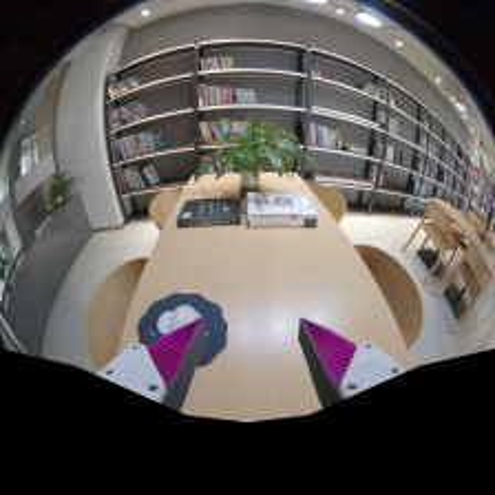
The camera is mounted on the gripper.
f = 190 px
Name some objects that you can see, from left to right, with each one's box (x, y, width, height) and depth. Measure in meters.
1. wooden chair: [86, 259, 62, 110], 0.494 m
2. wooden table: [119, 175, 292, 245], 0.512 m
3. white book: [141, 164, 20, 22], 1.948 m
4. wooden chair: [148, 188, 35, 42], 0.989 m
5. black book: [177, 199, 64, 29], 0.744 m
6. green potted plant: [194, 117, 122, 77], 0.666 m
7. white book: [243, 88, 13, 16], 1.542 m
8. white book: [245, 192, 73, 29], 0.739 m
9. wooden chair: [307, 181, 40, 42], 1.038 m
10. wooden chair: [354, 245, 70, 102], 0.537 m

